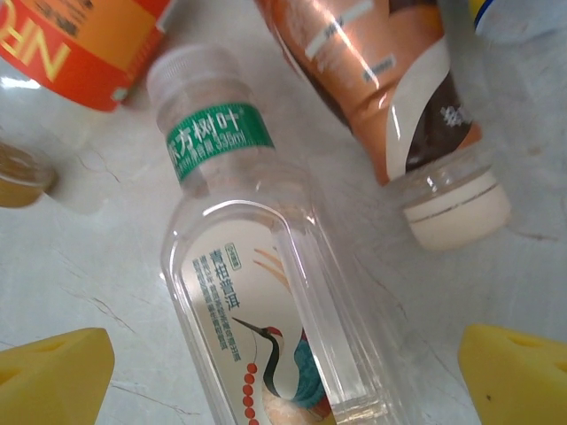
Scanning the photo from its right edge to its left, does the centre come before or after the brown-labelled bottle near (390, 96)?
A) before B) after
B) after
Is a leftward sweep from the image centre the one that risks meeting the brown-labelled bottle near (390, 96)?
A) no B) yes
A) no
